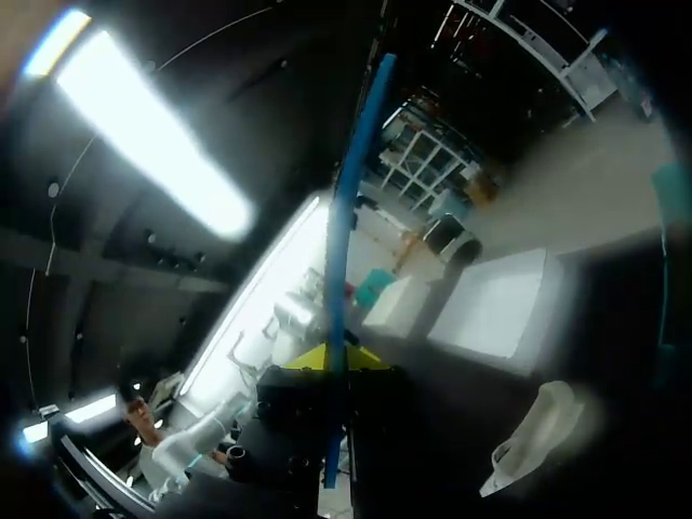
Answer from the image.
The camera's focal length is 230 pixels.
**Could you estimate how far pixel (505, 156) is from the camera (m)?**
2.6m.

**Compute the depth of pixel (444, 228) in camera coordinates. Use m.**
1.5m.

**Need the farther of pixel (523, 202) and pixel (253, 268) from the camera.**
Pixel (253, 268).

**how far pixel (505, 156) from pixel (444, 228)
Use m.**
2.5m.

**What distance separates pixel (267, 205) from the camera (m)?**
4.5m.

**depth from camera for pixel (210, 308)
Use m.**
4.5m.

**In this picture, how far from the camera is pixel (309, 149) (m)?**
4.4m.

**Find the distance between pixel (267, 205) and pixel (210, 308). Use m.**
2.6m.

